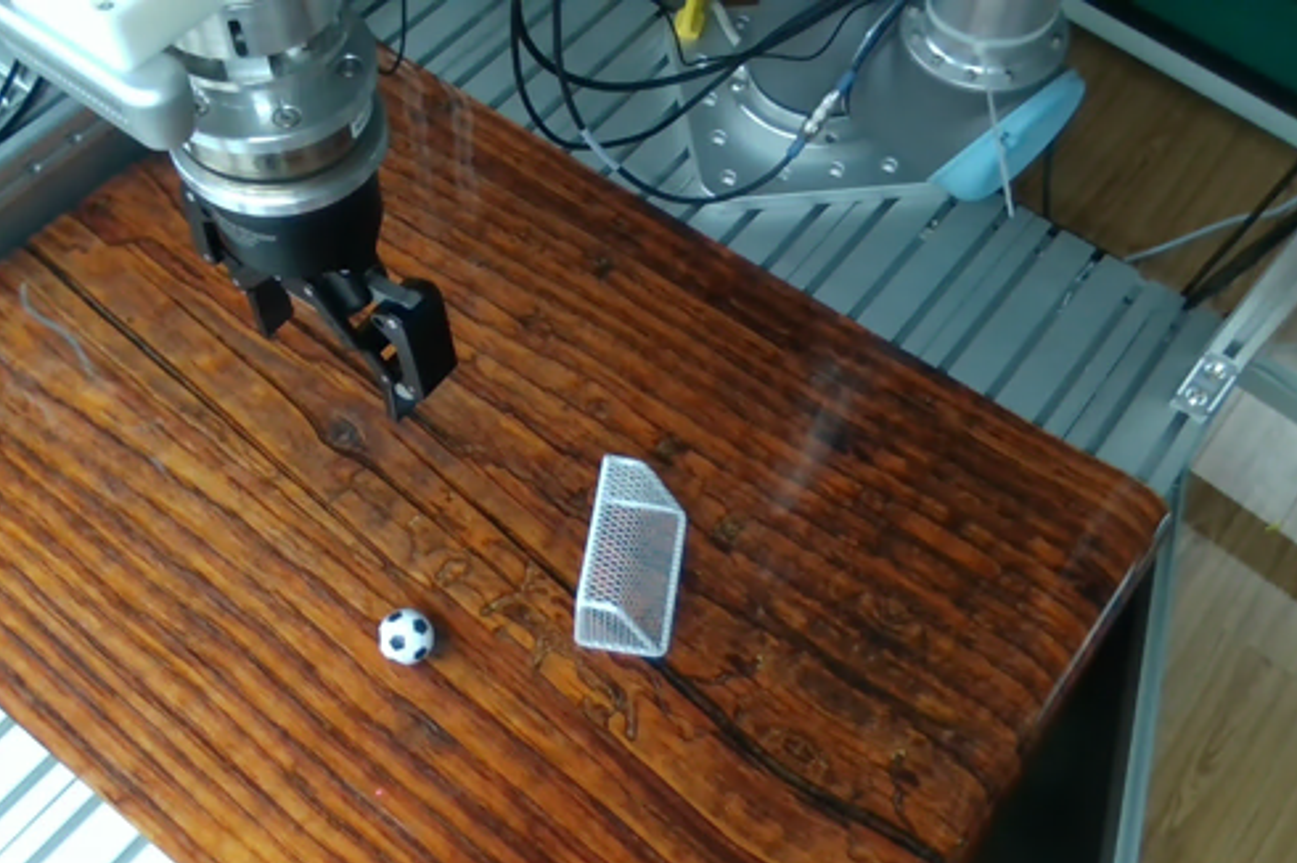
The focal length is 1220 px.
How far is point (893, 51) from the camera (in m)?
0.89
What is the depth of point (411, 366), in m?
0.56
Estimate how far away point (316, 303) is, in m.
0.56
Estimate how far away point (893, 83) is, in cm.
88.8
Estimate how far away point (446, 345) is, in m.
0.57
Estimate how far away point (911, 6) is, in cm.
85.7
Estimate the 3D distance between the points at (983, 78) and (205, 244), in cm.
53.1
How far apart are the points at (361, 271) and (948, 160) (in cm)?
51.5
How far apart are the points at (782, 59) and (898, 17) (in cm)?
10.4
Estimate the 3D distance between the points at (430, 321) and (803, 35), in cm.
51.6
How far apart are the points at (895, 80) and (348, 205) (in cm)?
52.6
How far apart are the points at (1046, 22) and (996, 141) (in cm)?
8.7
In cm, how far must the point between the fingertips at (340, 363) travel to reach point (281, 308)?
4.5
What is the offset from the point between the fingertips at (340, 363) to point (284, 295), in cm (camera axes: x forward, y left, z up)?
0.2, 3.0, 3.7
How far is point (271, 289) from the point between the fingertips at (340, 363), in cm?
5.2
